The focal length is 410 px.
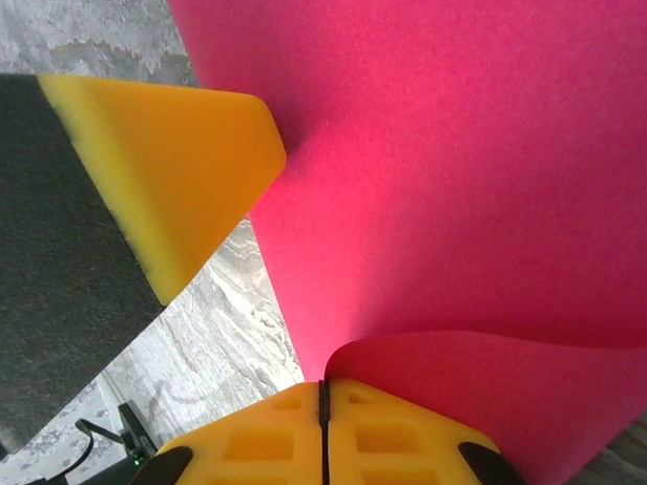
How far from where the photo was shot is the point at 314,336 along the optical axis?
10.5cm

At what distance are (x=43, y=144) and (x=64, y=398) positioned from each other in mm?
38

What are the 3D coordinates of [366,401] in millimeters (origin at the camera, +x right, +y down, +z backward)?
(8, 31, -79)

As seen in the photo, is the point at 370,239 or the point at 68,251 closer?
the point at 68,251

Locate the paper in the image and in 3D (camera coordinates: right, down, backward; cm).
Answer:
(455,150), at (2.0, -1.4, -6.1)

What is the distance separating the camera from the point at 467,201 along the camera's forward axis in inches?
2.44

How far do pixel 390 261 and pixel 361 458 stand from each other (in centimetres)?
3.4

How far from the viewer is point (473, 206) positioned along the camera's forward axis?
0.062 m

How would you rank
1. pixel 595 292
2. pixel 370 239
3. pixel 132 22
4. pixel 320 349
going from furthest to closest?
pixel 132 22 → pixel 320 349 → pixel 370 239 → pixel 595 292

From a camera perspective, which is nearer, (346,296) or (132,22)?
(346,296)

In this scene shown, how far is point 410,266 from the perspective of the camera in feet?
0.243

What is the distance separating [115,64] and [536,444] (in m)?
0.190

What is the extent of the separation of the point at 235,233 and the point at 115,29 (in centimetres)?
10.0

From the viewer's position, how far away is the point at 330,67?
0.248 ft

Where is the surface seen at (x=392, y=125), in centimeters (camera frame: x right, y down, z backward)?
(1.1, -1.9, -6.8)

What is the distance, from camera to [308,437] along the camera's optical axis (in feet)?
0.217

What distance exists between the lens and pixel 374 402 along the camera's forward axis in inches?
3.06

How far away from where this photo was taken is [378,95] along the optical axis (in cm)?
6.9
